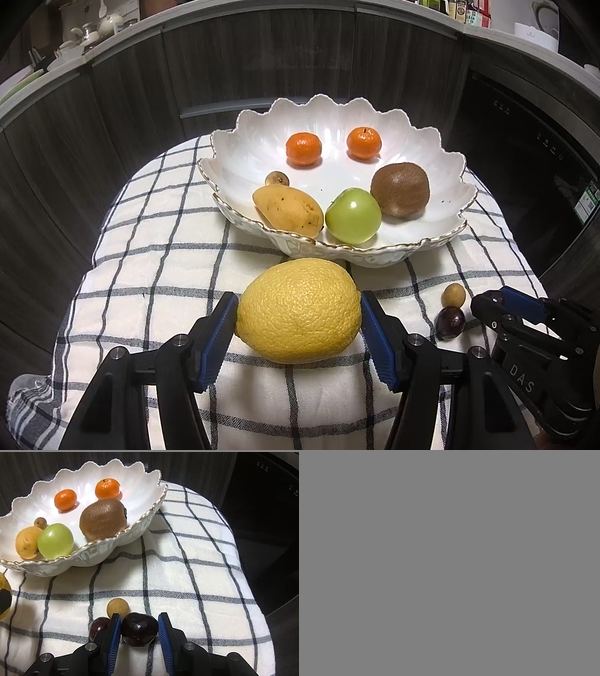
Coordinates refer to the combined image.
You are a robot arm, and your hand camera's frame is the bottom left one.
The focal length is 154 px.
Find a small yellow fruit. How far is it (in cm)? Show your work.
Position in the image: (117, 607)
Edge pixels: (106, 608), (129, 607)
Size in the image = √((129 - 106)² + (608 - 607)²) = 23 px
Actual size ≈ 2.2 cm
Depth = focal length · actual size / size in the image = 154 · 2.2 / 23 = 14.7 cm
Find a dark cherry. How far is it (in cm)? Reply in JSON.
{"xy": [139, 629], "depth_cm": 11.1}
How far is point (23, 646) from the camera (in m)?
0.13
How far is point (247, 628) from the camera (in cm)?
13.9
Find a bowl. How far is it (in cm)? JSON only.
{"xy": [20, 506], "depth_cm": 20.9}
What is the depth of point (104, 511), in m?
0.17
